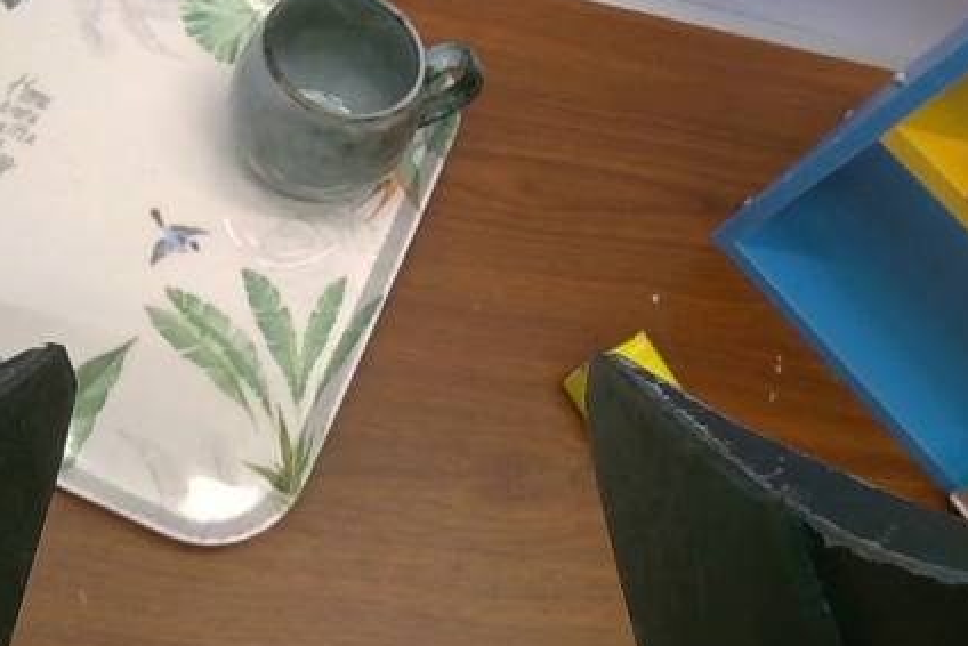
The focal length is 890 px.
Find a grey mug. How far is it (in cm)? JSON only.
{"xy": [339, 83], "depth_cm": 45.9}
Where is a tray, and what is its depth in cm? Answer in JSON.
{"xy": [58, 195], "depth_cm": 44.5}
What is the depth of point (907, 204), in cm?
58.0
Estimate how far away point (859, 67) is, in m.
0.647
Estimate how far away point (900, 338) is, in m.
0.529
